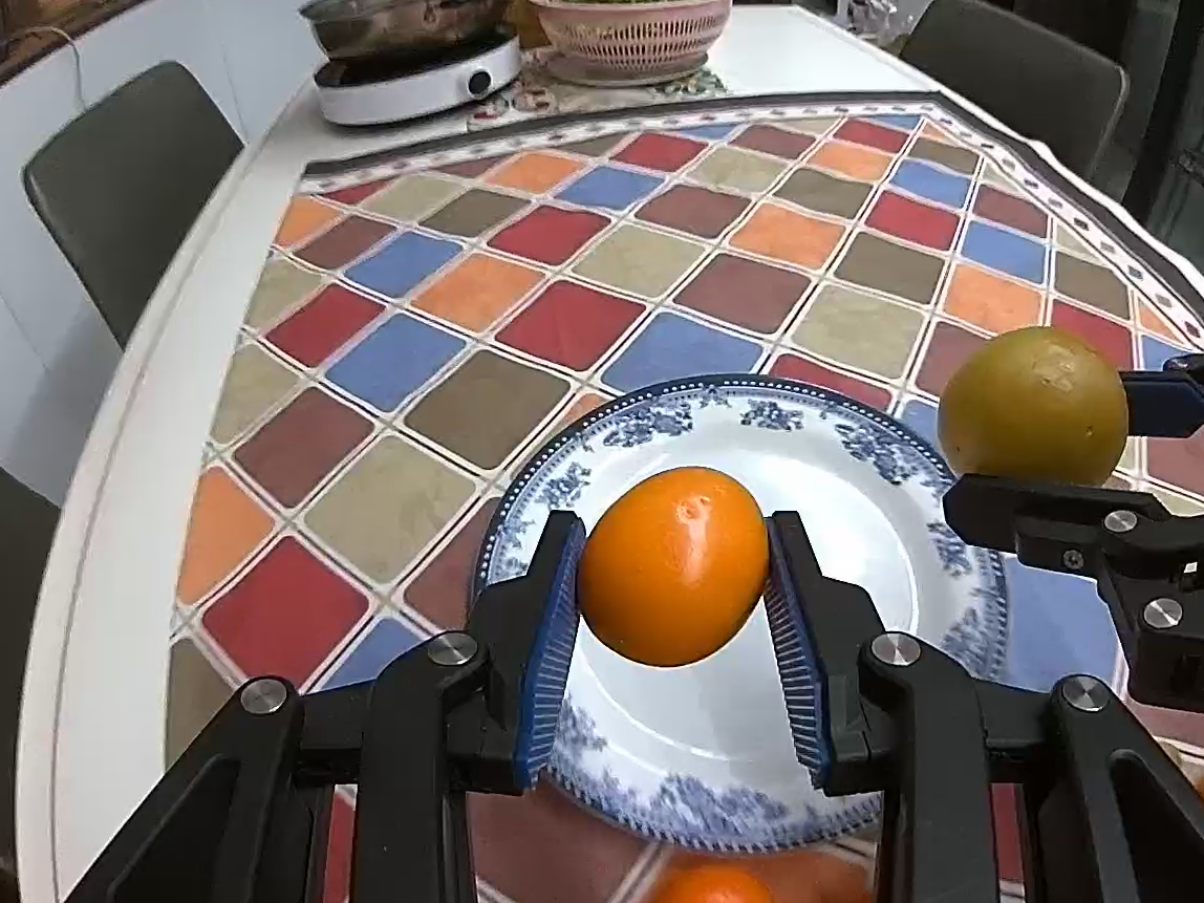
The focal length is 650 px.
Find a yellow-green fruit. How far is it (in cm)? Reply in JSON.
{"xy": [1037, 407], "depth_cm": 12.5}
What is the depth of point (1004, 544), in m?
0.127
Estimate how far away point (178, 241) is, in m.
0.597
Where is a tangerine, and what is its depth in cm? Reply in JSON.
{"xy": [670, 578], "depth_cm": 9.7}
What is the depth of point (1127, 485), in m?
0.280
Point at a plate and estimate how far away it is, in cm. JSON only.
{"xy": [688, 757], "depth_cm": 19.5}
